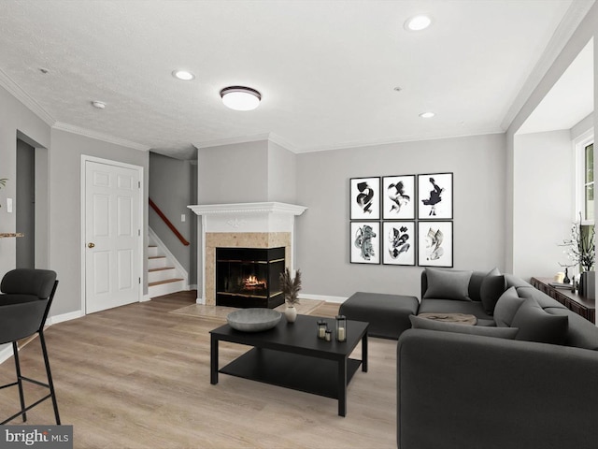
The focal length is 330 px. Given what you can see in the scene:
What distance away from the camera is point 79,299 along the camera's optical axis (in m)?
4.56

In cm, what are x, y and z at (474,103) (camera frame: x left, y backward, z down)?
(-194, -367, -134)

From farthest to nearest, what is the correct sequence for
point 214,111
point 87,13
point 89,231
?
point 89,231 → point 214,111 → point 87,13

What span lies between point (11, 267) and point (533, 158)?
582 cm

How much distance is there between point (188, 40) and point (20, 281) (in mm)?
1948

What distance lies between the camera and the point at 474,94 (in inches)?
135

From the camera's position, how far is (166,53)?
259 cm

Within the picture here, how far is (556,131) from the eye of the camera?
3.92m

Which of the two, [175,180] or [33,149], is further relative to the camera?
[175,180]

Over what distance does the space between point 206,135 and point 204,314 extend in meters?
2.60

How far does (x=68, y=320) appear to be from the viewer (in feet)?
14.3

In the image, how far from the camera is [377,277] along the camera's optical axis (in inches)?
204

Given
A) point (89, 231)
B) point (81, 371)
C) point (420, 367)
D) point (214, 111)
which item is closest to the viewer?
point (420, 367)

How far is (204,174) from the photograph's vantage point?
539 centimetres

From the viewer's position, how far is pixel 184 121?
4254 millimetres

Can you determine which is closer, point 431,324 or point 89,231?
point 431,324

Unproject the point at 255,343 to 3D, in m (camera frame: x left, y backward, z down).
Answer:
(0.31, -2.38, 0.86)

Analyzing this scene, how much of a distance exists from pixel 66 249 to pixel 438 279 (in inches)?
188

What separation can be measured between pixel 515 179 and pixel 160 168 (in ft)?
20.1

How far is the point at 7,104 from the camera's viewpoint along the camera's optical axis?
3156 millimetres

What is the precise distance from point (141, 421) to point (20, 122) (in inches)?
128

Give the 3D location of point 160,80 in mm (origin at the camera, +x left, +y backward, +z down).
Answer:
(1292, -3082, -1336)

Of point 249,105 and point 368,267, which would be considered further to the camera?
point 368,267
